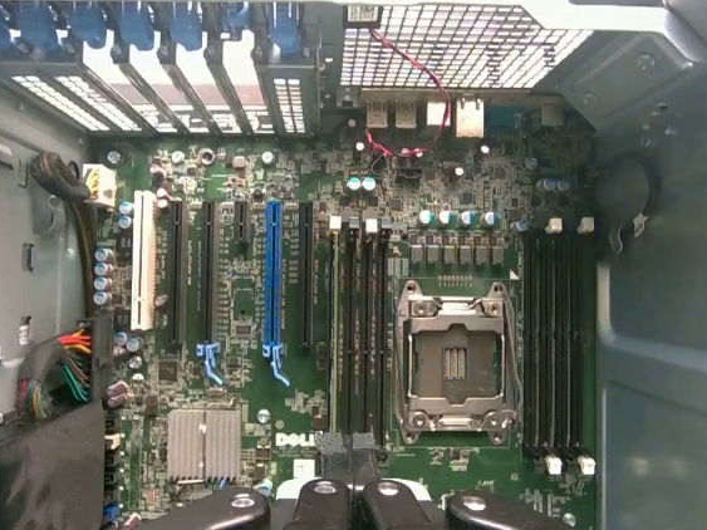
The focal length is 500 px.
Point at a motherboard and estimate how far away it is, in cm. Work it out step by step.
Position in the image: (299, 290)
Edges: (113, 319), (593, 319)
Size in pixels = 593 - 113 = 480 px
Actual size: about 30.8 cm
Depth = focal length * actual size / size in pixels = 500 * 30.8 / 480 = 32.1 cm
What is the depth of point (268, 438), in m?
0.315
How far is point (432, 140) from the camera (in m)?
0.319
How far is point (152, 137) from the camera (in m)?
0.323
